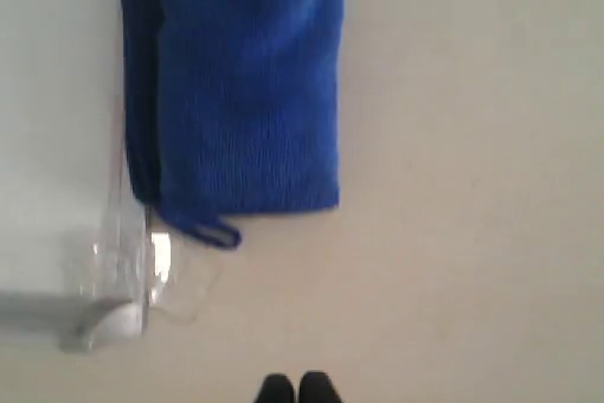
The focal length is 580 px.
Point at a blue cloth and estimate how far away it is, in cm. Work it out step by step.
Location: (233, 77)
Opposite edges: (127, 123), (335, 123)
Size in the image = 335 - 127 = 208 px
Physical size: about 7.7 cm
Distance = focal length * physical size / size in the image = 580 * 7.7 / 208 = 21.5 cm
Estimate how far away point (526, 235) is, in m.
0.248
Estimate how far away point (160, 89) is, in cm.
20.2
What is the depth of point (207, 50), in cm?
19.4
